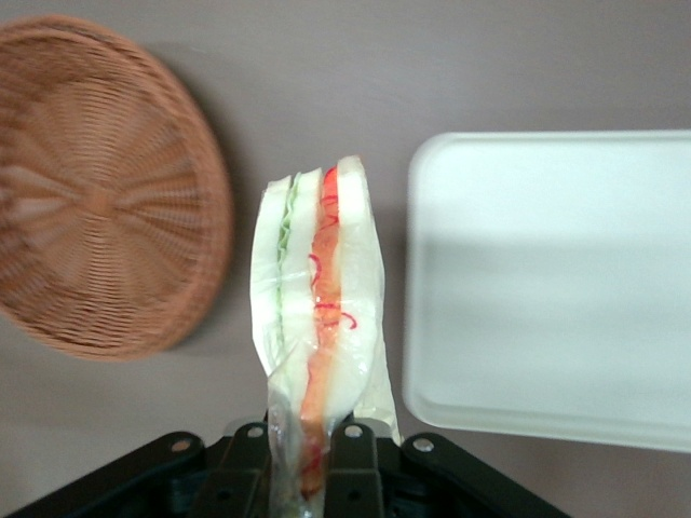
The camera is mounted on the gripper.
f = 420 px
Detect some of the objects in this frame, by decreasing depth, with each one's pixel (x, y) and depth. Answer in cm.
- brown wicker basket: [116, 233]; 40.5 cm
- white plastic tray: [549, 295]; 35.7 cm

